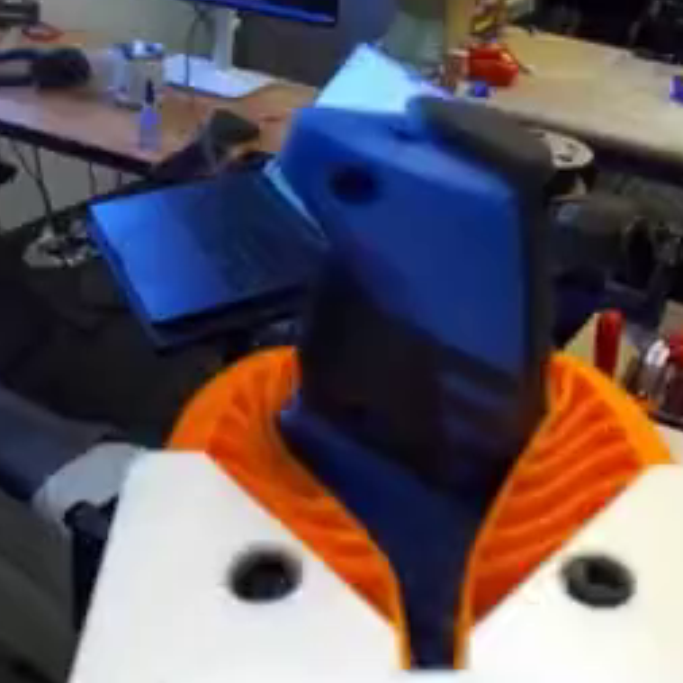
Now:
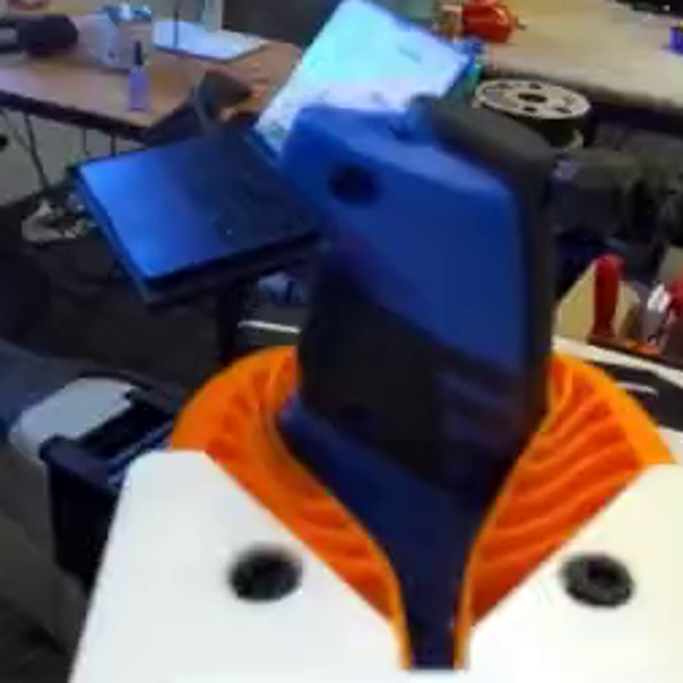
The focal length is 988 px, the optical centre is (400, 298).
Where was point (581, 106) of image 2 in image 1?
[585, 156]
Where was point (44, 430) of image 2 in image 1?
[68, 496]
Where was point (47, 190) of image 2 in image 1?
[50, 217]
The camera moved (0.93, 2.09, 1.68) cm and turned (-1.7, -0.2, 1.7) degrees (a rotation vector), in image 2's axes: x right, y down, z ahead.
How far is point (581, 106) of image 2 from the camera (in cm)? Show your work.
Match in image 1: (585, 156)
Lens distortion: small
With the camera's turn undone = (585, 156) rotated by (1.7, 0.2, -1.7) degrees = (585, 120)
Parallax in y = 120 - 106 = 14 px
Pixels from centre = 120 - 298 = -178 px
Depth = (focal length * move down - pixels from centre * move ahead) / parallax = (988 * 2.09 - (-178) * 1.68) / 14 = (2064.92 - (-299.04)) / 14 = 2363.96 / 14 = 168.9 cm
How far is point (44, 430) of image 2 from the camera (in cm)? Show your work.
Match in image 1: (68, 496)
Lens distortion: small
With the camera's turn undone = (68, 496) rotated by (1.7, 0.2, -1.7) degrees = (79, 475)
Parallax in y = 475 - 430 = 45 px
Pixels from centre = 475 - 298 = 177 px
Depth = (focal length * move down - pixels from centre * move ahead) / parallax = (988 * 2.09 - 177 * 1.68) / 45 = (2064.92 - 297.36) / 45 = 1767.56 / 45 = 39.3 cm
